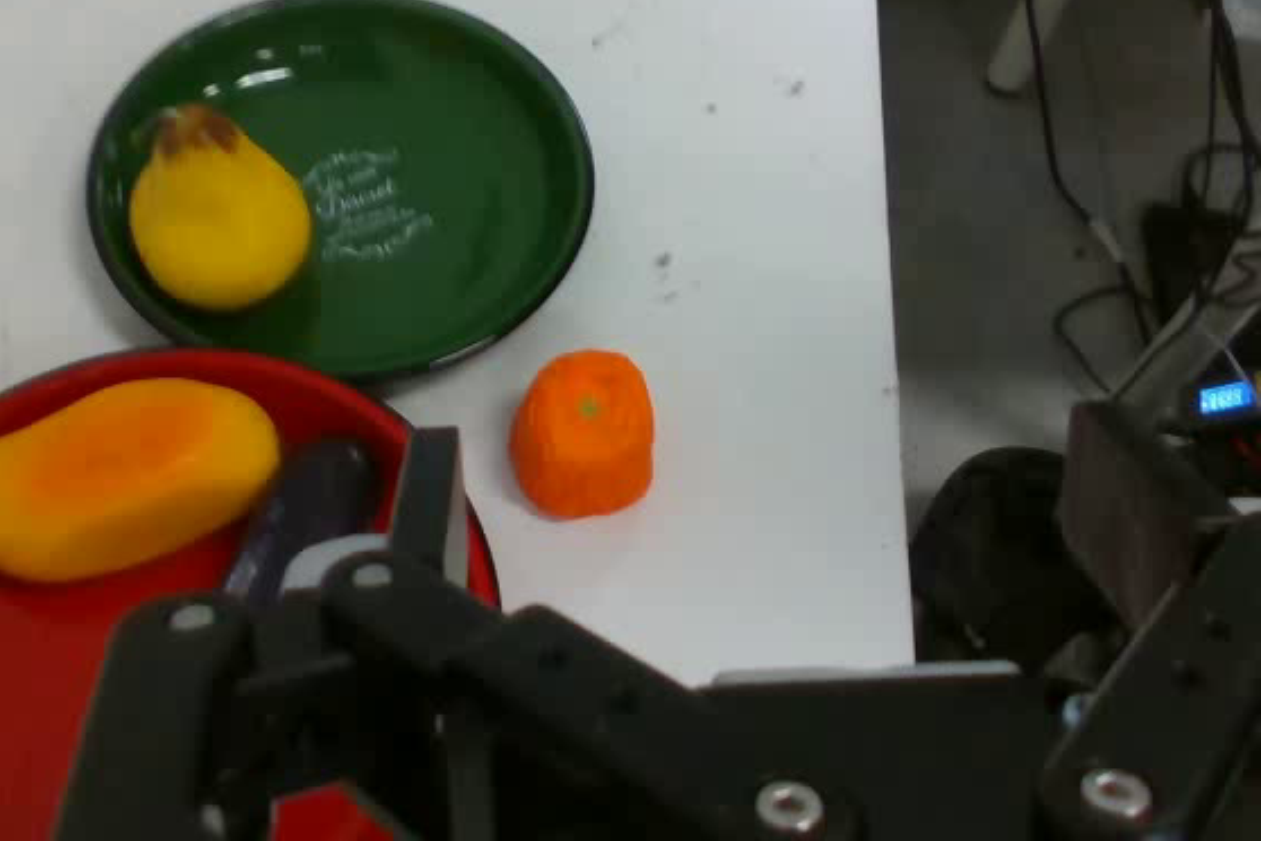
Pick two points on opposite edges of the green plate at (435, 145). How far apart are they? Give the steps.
True size: about 21.8 cm
Edges: (102, 127), (583, 234)
Size in the image = sqrt((583 - 102)^2 + (234 - 127)^2) = 493 px
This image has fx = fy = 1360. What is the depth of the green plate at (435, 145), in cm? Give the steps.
Depth = focal length * true size / size in the image = 1360 * 21.8 / 493 = 60.1 cm
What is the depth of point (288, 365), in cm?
53.6
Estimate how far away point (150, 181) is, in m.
0.548
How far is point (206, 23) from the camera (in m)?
0.647
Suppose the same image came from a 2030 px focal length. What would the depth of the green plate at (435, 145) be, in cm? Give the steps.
Depth = focal length * true size / size in the image = 2030 * 21.8 / 493 = 89.8 cm
